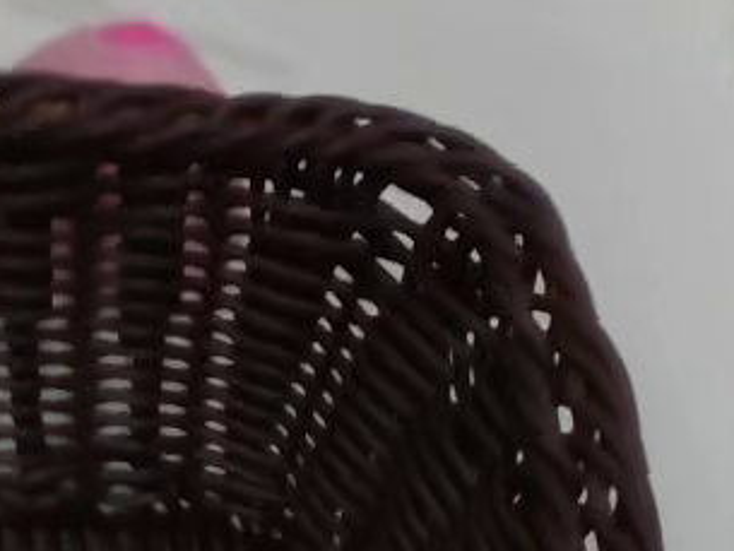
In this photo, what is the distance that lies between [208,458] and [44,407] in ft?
0.140

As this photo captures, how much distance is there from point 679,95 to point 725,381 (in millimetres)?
131

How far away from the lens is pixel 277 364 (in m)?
0.327

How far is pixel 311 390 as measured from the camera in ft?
1.079

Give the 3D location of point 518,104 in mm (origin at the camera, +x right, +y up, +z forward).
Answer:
(51, 58, 508)

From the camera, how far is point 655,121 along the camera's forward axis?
521 mm

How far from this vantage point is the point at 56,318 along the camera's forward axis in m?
0.309

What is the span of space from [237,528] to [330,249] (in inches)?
3.44

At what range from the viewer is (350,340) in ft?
1.035

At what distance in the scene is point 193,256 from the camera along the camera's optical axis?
0.996ft

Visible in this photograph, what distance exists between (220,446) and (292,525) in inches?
1.02

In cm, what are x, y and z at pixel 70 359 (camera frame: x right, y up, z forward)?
(-6.6, -1.9, 31.9)

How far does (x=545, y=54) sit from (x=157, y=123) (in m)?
0.274

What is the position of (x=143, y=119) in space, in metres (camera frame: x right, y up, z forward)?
(-0.043, 0.030, 0.281)

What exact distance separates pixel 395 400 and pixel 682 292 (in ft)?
0.611

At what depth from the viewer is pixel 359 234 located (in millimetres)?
303

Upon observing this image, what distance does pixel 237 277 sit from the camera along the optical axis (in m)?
0.311

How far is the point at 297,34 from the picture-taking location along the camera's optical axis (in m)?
0.505
